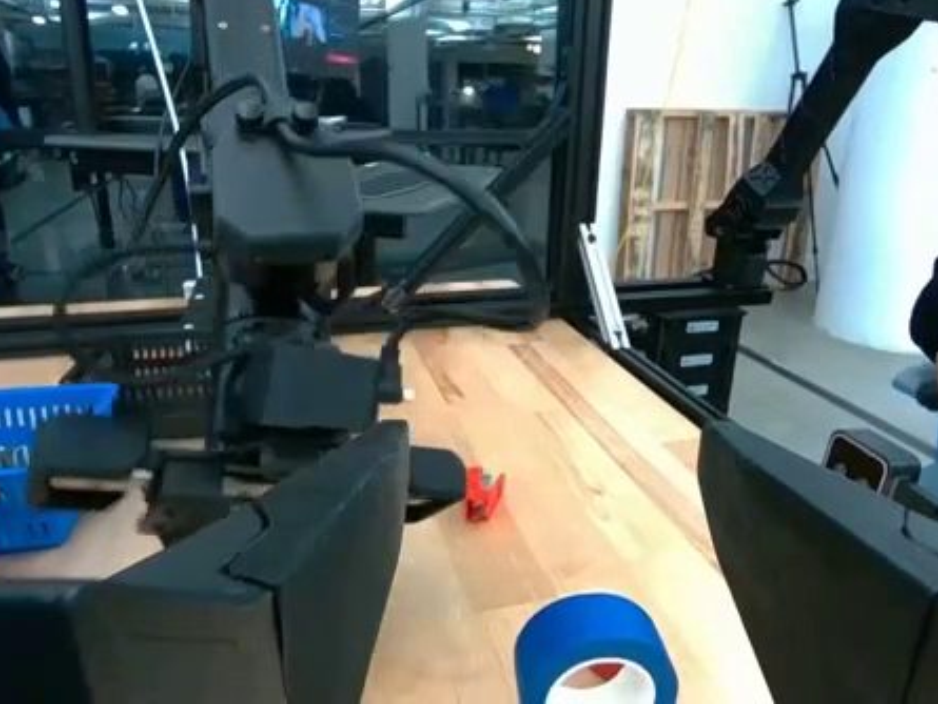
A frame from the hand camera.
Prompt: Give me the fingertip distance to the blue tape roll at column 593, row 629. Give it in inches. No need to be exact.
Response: 7 in

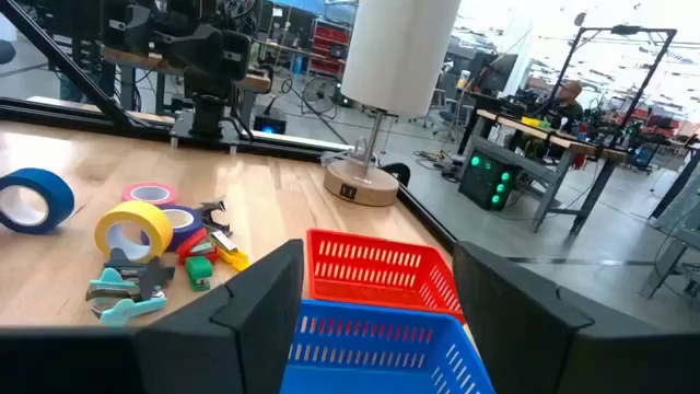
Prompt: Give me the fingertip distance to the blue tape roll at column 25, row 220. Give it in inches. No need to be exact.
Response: 16 in

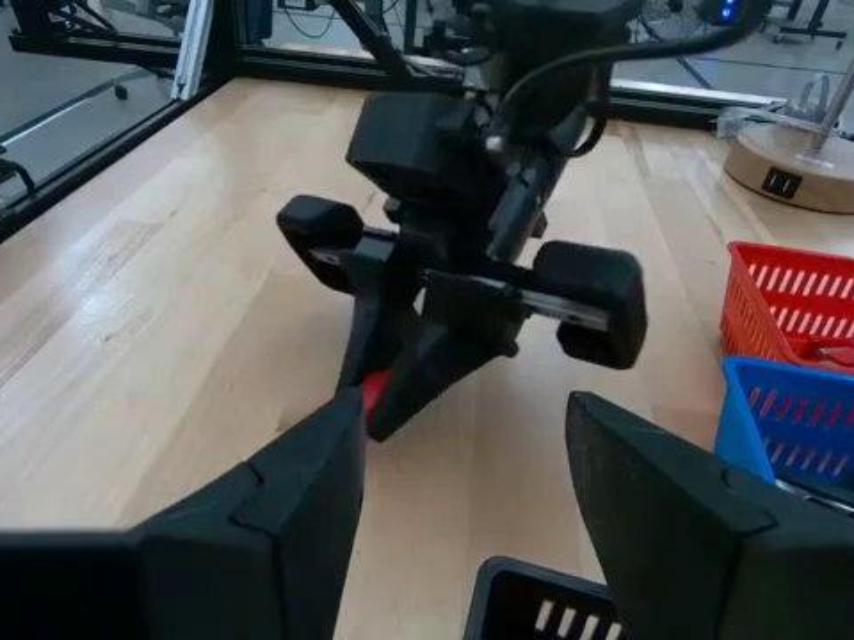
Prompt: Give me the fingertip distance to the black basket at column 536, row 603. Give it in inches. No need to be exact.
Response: 4 in

